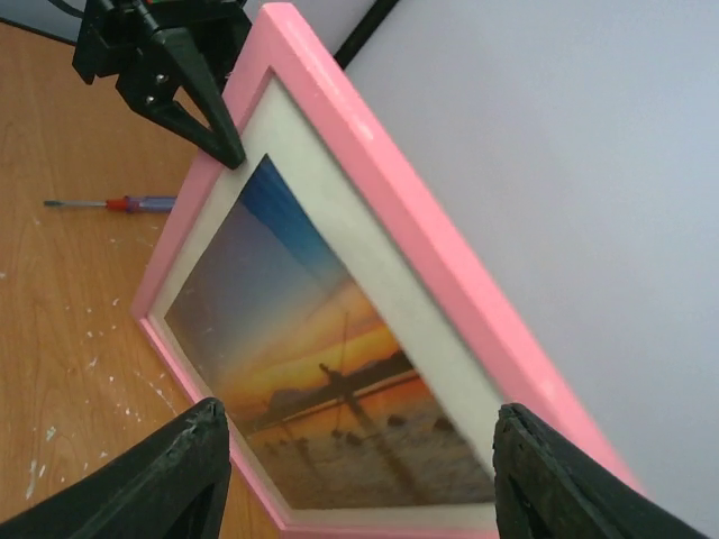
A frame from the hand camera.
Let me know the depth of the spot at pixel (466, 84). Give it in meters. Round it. 0.80 m
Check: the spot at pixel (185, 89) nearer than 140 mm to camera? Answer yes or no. No
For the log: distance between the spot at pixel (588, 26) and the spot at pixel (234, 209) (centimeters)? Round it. 65 cm
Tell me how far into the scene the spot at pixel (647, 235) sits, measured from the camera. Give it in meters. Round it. 0.60 m
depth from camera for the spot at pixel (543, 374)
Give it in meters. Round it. 0.20 m
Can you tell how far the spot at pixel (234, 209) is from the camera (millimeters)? 304 mm
